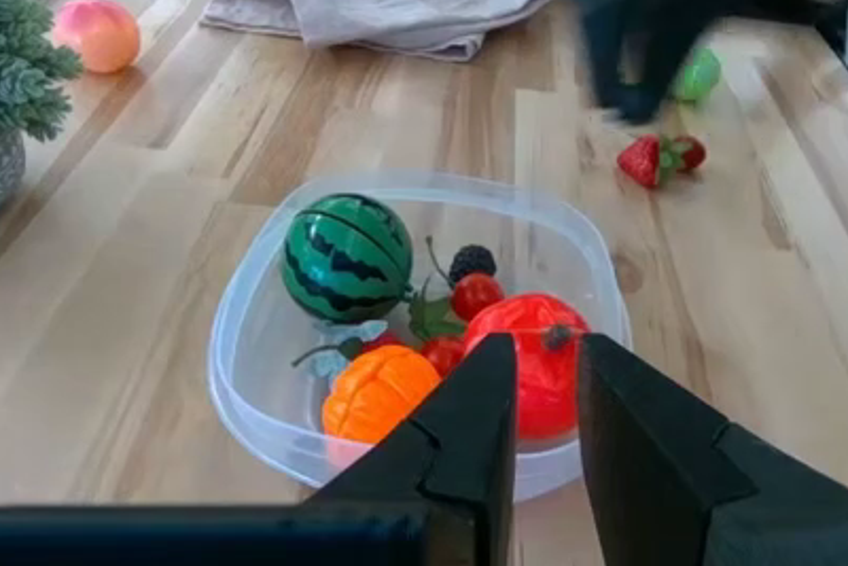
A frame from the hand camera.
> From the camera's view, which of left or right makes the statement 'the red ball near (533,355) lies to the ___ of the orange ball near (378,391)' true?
Right
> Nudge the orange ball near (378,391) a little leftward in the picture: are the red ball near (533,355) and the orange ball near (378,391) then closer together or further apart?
Further apart
